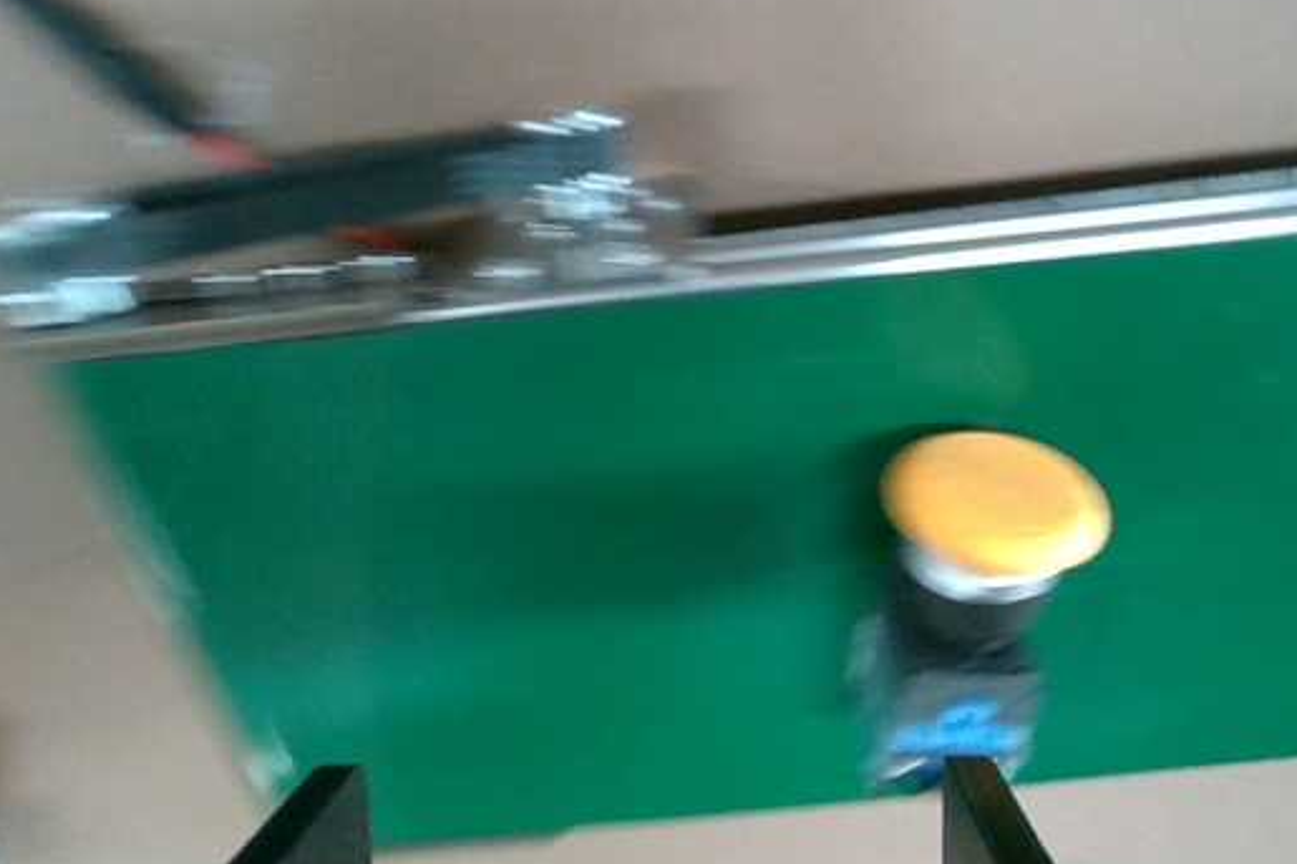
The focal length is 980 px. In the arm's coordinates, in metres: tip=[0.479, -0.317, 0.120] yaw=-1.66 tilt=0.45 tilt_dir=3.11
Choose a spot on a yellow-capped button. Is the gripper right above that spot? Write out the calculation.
Yellow-capped button: at (991, 510)
Where the gripper would land: (667, 559)
Error right in the image ≈ 0.066 m
Error up in the image ≈ 0.020 m
Image right, in the arm's axes = (cos(yaw), sin(yaw)) = (cos(-1.66), sin(-1.66)) = (-0.089, -0.996)
Image up, in the arm's axes = (-sin(yaw), cos(yaw)) = (0.996, -0.089)
Move = error right * image right + error up * image up = 0.066 * (-0.089, -0.996) + 0.020 * (0.996, -0.089) = (0.014, -0.068) m
Target = tip + move = (0.479, -0.317) + (0.014, -0.068) = (0.493, -0.385) m
Distance to move = sqrt(0.014^2 + (-0.068)^2) = 0.069 m
Lined up (within 0.02 m)? 0.069 >= 0.02, so no
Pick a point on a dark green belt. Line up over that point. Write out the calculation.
Dark green belt: at (540, 557)
Where the gripper would land: (667, 559)
Error right in the image ≈ -0.027 m
Error up in the image ≈ 0.002 m
Image right, in the arm's axes = (cos(yaw), sin(yaw)) = (cos(-1.66), sin(-1.66)) = (-0.089, -0.996)
Image up, in the arm's axes = (-sin(yaw), cos(yaw)) = (0.996, -0.089)
Move = error right * image right + error up * image up = -0.027 * (-0.089, -0.996) + 0.002 * (0.996, -0.089) = (0.004, 0.027) m
Target = tip + move = (0.479, -0.317) + (0.004, 0.027) = (0.483, -0.290) m
Distance to move = sqrt(0.004^2 + 0.027^2) = 0.027 m
Already lined up (within 0.02 m)? 0.027 >= 0.02, so no
